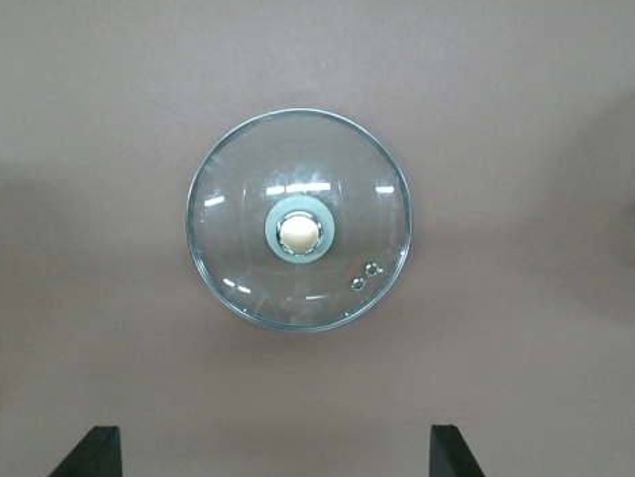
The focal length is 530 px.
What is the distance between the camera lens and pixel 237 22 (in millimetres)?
531

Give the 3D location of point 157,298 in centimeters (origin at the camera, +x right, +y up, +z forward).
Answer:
(-17.9, -6.7, 58.4)

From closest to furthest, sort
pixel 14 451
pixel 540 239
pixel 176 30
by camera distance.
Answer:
pixel 176 30 < pixel 540 239 < pixel 14 451

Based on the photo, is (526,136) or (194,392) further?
(194,392)

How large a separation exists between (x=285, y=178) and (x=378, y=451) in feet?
1.115

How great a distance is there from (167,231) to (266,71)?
0.200 meters

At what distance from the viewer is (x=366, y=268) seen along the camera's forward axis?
22.82 inches

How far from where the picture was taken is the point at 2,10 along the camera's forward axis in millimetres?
526

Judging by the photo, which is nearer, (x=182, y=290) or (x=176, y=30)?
(x=176, y=30)

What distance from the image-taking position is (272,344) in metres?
0.595

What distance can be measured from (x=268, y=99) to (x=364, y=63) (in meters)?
0.106

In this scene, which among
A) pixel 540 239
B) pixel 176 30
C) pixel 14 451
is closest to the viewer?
pixel 176 30

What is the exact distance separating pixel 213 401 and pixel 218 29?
0.410 meters

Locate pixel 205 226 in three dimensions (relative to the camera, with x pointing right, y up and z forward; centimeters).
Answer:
(-12.2, 1.2, 56.9)

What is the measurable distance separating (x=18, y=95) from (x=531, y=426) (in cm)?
68.0

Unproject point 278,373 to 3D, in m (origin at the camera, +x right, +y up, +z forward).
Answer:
(-0.045, -0.155, 0.602)

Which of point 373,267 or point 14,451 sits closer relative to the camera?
point 373,267

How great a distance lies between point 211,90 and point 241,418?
37.1 centimetres

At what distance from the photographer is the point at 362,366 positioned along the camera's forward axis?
601 millimetres

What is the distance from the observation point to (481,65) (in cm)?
54.1

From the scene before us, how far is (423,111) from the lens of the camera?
549 millimetres

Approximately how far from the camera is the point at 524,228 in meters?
0.573

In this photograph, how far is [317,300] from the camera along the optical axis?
0.586 metres
